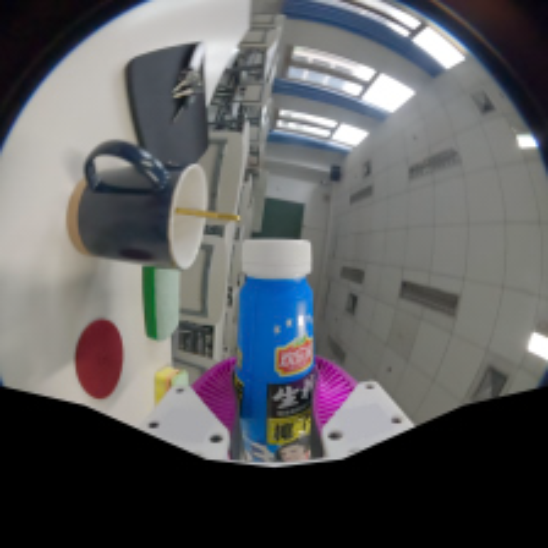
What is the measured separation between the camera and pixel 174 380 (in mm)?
324

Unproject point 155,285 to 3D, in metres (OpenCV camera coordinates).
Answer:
(-0.169, 0.017, 0.272)

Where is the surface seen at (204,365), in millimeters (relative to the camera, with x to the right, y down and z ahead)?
(-392, 519, 1078)

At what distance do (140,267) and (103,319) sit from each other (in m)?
0.10

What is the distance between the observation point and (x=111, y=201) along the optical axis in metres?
0.11

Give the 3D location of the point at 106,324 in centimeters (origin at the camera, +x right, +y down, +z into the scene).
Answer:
(-18.0, 5.5, 17.1)

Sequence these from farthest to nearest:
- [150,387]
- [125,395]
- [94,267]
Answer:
[150,387], [125,395], [94,267]

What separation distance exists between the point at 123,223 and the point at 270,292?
0.350ft

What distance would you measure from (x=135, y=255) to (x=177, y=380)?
1.012 ft

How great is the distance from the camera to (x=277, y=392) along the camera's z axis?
0.10 m

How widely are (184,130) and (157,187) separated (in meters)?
0.27

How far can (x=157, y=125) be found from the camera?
195 millimetres

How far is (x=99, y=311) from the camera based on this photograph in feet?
0.53

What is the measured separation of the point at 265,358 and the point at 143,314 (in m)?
0.26

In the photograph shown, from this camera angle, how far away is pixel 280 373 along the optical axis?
0.10m

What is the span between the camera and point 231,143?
0.83 meters

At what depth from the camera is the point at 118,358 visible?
0.619 ft

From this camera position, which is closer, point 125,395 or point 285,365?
point 285,365

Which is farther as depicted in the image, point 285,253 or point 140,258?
point 140,258

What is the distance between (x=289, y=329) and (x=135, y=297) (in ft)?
0.81

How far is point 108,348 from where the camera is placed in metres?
0.17

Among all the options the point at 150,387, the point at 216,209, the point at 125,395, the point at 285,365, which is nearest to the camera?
the point at 285,365
